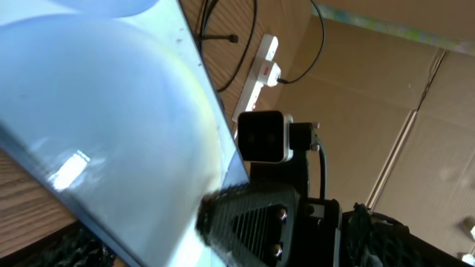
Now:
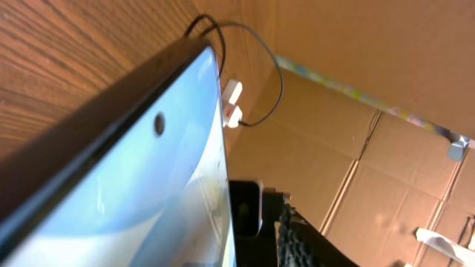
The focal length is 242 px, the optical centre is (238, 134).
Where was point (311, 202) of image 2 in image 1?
[362, 161]
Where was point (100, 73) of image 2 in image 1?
hidden
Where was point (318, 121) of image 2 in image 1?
[366, 72]
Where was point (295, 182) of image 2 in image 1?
[343, 141]
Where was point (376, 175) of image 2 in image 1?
[439, 125]
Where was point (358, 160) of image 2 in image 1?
[416, 111]
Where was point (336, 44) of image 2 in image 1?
out of view
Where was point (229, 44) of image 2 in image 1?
out of view
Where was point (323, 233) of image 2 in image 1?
[377, 195]
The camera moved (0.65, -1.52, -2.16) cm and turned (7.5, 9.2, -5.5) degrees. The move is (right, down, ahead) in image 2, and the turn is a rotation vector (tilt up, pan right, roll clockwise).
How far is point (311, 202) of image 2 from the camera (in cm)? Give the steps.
Match in image 1: (362, 161)
Lens distortion: small
With the camera's turn undone = (362, 161) rotated by (-7.5, -9.2, 5.5) degrees = (314, 201)
Shift in x = 314 − 311 = 3 px, too small to triangulate
Estimated depth ≈ 91.8 cm
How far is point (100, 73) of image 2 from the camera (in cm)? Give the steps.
Match in image 1: hidden, so can't triangulate
Estimated depth ≈ 23.1 cm
